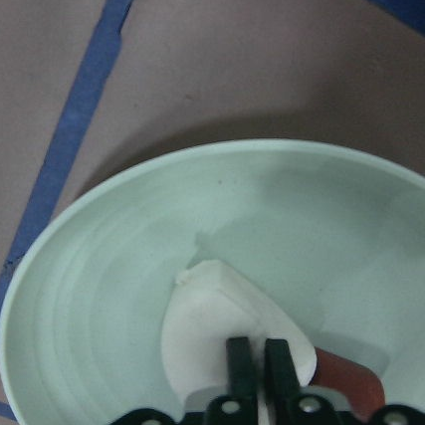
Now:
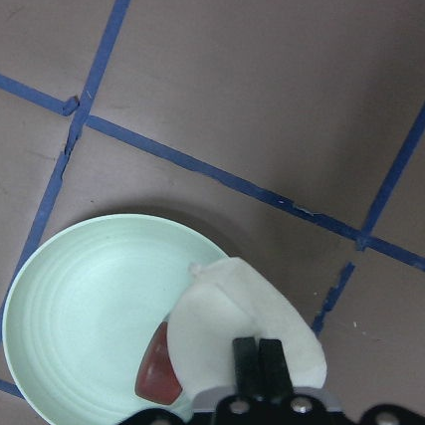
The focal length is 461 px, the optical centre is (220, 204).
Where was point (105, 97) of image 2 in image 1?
out of view
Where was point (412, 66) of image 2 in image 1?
out of view
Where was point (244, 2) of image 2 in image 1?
out of view
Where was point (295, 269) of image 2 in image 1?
out of view
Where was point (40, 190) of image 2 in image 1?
[69, 61]
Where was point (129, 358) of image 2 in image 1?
hidden
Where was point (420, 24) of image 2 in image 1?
out of view
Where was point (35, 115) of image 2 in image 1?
out of view
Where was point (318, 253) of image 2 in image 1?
out of view
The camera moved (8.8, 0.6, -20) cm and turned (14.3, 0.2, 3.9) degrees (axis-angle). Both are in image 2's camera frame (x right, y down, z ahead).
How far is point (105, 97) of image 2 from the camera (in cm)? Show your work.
Match in image 1: out of view, so can't triangulate
Depth ~ 34.7 cm
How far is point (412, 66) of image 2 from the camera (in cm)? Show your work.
Match in image 1: out of view, so can't triangulate
Depth ~ 34.1 cm
